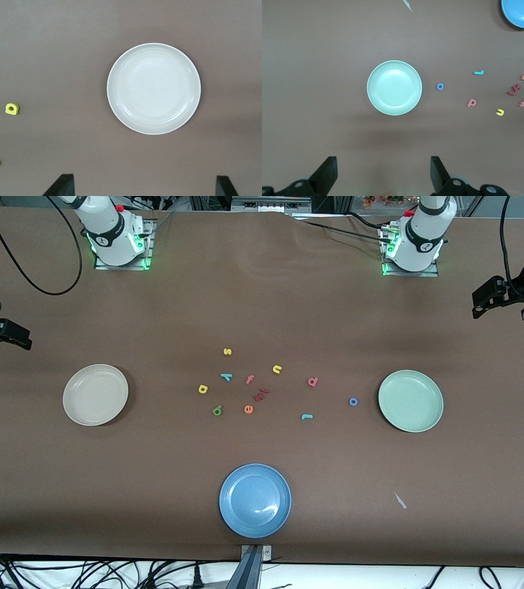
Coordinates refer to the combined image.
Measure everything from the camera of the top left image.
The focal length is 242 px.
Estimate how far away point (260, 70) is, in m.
0.524
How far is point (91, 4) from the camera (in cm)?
49.6
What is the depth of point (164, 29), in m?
0.506
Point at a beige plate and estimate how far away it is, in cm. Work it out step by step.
Pixel: (154, 87)
Opposite edges: (106, 88), (201, 88)
Size in pixels = 201 − 106 = 95 px
Actual size ≈ 20.0 cm
Distance = focal length × actual size ÷ size in pixels = 242 × 20.0 ÷ 95 = 50.9 cm
